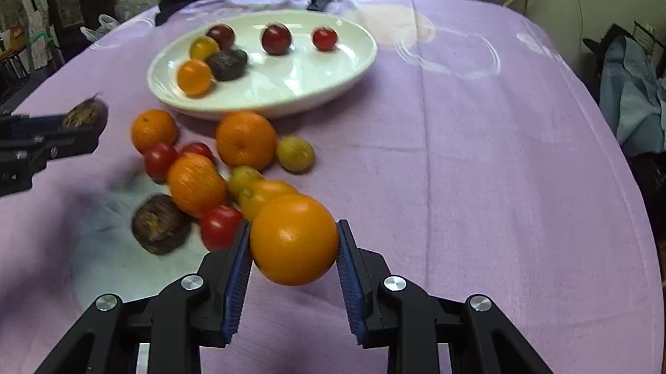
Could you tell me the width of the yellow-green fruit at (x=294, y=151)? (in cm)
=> 2.7cm.
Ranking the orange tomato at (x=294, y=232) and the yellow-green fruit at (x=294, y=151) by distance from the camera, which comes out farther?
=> The yellow-green fruit.
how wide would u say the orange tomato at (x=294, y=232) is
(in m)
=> 0.033m.
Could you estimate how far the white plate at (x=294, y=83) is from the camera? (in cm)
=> 29.2cm.
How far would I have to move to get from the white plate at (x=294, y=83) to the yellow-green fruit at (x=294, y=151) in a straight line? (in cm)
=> 11.1cm.
